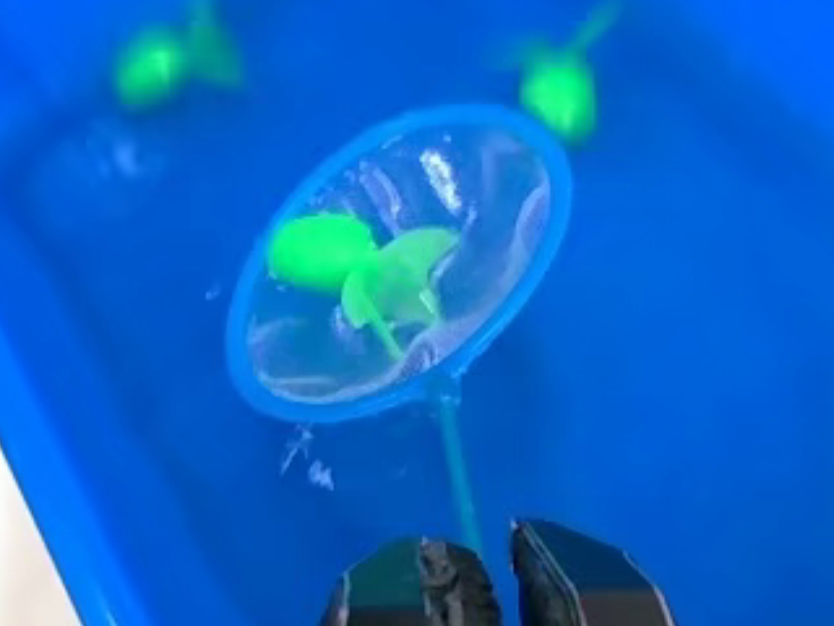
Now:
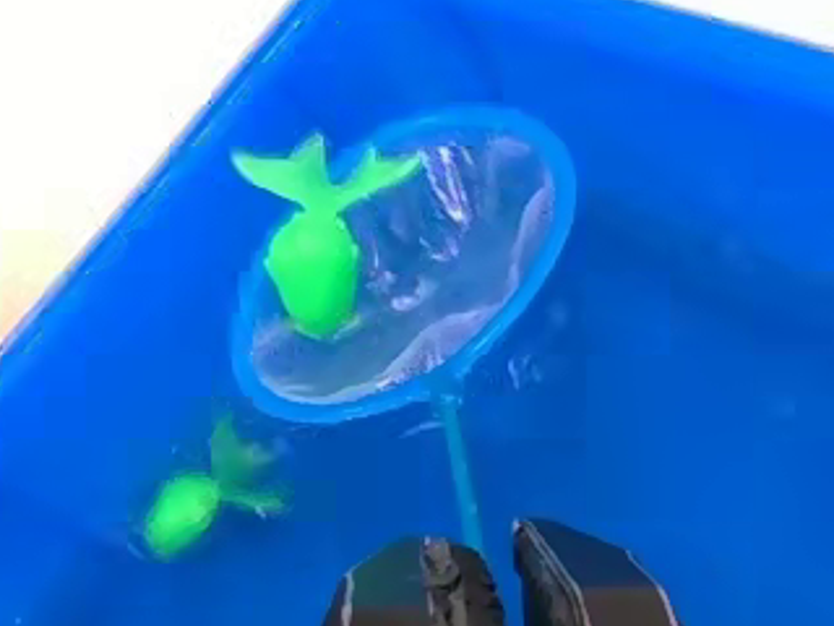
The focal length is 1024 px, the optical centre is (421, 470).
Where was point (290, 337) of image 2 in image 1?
moved
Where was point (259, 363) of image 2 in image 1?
moved
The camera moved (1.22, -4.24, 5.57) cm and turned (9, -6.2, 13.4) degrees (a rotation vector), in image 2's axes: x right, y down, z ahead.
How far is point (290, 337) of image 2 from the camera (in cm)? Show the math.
Same point in image 1: it moved, so can't triangulate
Depth by eye: about 19.5 cm
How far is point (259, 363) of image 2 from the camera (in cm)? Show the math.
Same point in image 1: it moved, so can't triangulate
Depth by eye: about 19.7 cm
